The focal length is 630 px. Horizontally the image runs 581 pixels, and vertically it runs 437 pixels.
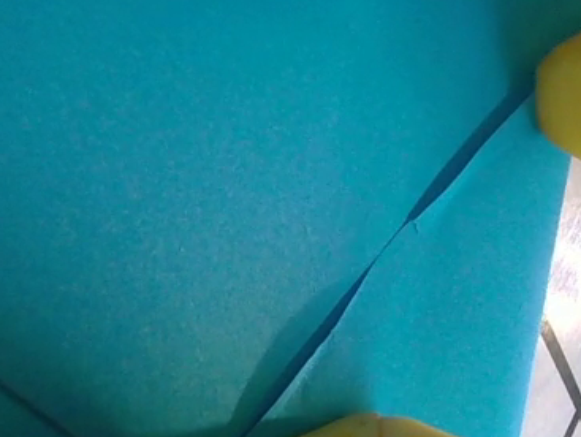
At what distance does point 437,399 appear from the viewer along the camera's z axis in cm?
10.4

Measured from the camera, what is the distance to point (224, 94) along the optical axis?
7.2cm

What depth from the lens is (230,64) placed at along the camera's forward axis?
72 millimetres

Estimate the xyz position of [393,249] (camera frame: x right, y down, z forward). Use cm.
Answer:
(1.5, 0.5, 9.1)

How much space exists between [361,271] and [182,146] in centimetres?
3.2

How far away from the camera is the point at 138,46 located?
66 mm

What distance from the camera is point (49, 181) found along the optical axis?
6.2 cm

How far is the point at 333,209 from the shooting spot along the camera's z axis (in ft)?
0.28

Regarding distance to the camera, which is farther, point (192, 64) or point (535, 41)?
point (535, 41)

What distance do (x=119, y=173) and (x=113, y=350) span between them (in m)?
0.02

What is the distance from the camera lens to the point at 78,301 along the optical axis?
65 millimetres

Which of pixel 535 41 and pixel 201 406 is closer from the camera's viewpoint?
pixel 201 406

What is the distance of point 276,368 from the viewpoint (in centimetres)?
8.2

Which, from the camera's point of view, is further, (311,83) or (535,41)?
(535,41)

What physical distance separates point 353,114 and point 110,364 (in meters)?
0.04

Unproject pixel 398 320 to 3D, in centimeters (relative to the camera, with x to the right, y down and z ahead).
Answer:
(1.6, 1.6, 9.4)

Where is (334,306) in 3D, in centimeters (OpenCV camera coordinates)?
(0.6, 1.2, 8.6)

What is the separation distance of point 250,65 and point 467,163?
4.2cm

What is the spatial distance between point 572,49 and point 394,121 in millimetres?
30

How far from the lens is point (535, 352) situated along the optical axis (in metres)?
0.12

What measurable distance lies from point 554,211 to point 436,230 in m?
0.03
